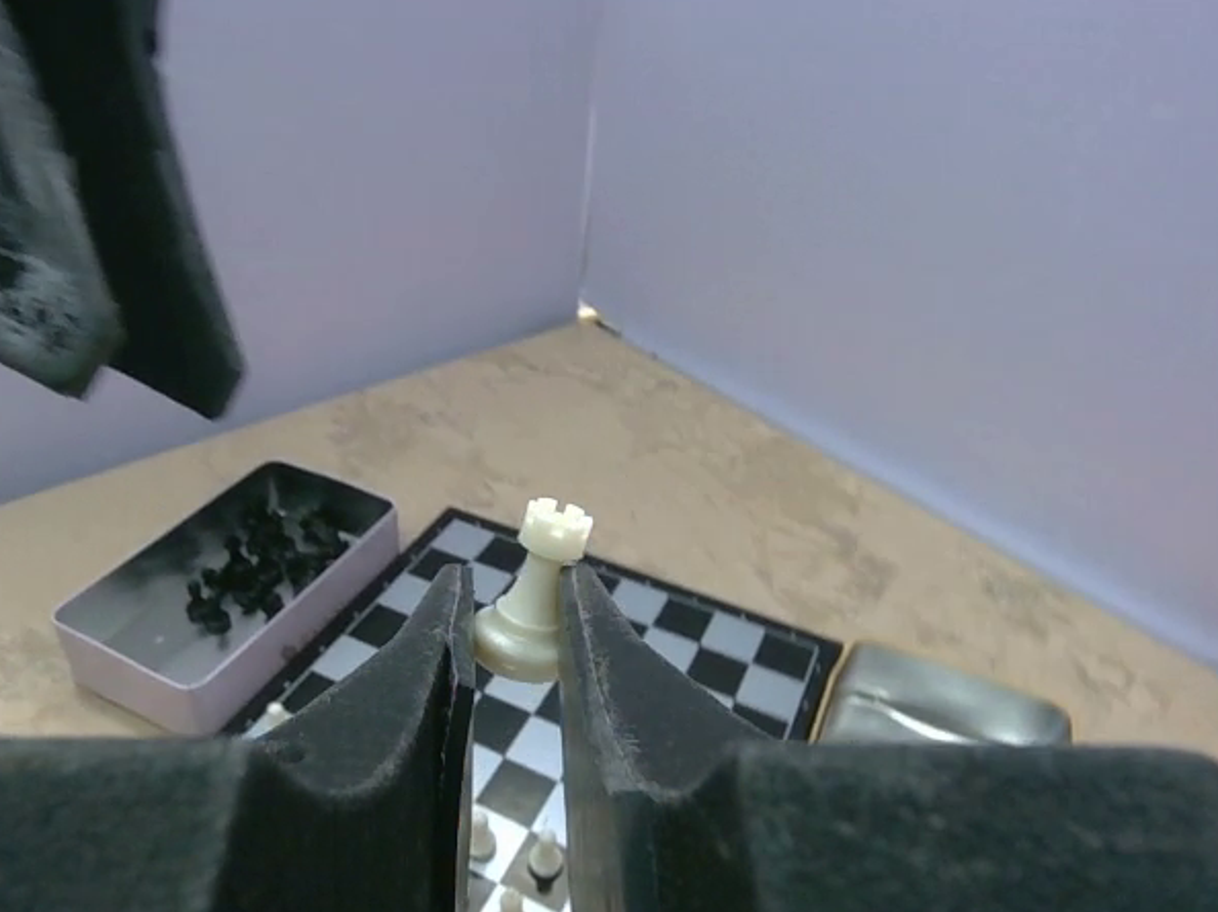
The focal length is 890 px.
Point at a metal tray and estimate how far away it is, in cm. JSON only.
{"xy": [122, 662], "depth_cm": 46.7}
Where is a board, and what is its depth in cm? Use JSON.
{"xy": [755, 660], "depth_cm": 52.3}
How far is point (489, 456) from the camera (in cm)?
72.3
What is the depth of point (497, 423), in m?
0.76
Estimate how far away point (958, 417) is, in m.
0.66
